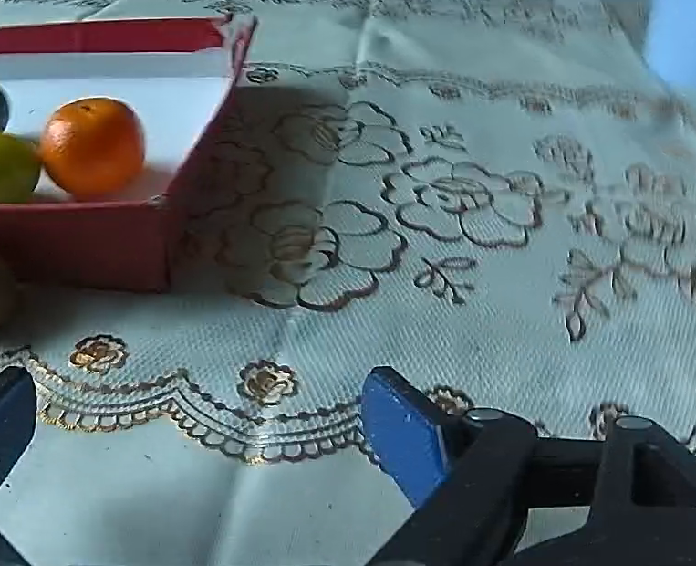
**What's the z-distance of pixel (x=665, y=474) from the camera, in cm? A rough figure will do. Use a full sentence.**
Pixel (x=665, y=474) is at a depth of 8 cm.

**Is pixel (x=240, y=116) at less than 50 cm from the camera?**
yes

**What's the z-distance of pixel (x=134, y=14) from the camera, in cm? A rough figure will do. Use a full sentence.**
From the viewpoint of this photo, pixel (x=134, y=14) is 46 cm away.

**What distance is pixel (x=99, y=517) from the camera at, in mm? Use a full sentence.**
Pixel (x=99, y=517) has a depth from the camera of 153 mm.

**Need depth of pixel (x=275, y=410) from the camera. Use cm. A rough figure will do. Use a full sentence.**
Pixel (x=275, y=410) appears at a camera distance of 19 cm.

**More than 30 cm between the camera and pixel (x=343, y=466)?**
no

